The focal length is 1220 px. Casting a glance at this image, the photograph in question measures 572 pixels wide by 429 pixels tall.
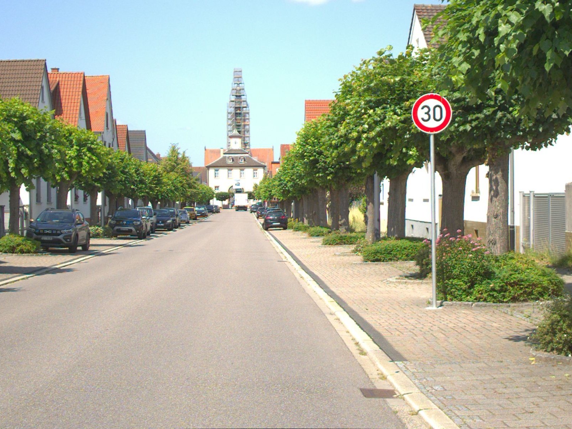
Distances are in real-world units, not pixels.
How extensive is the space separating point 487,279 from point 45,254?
2498 cm

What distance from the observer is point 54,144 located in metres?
41.1

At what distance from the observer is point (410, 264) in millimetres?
31752

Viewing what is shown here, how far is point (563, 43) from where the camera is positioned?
1043 centimetres

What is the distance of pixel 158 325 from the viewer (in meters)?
16.7

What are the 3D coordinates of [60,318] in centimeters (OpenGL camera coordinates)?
(-337, -155, -1832)

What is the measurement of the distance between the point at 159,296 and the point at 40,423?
13.5 metres

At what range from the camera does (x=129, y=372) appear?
39.2 feet

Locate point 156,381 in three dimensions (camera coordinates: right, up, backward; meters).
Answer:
(-1.20, -1.53, -11.30)

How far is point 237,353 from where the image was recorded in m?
13.8

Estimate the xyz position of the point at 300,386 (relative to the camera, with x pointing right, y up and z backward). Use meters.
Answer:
(0.13, -1.57, -11.25)

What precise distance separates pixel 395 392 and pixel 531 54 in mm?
3505

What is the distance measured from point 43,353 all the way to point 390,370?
4030mm

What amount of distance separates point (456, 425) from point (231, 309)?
10.7m

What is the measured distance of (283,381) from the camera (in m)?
11.4

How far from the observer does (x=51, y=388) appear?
35.5 feet

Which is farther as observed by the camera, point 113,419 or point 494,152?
point 494,152

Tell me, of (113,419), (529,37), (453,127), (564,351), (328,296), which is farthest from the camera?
(328,296)

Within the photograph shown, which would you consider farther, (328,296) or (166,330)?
(328,296)

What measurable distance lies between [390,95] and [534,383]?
44.1 feet

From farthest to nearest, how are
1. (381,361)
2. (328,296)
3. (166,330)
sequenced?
(328,296) → (166,330) → (381,361)

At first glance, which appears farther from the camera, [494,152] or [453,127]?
[494,152]

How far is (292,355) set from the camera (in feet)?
44.9
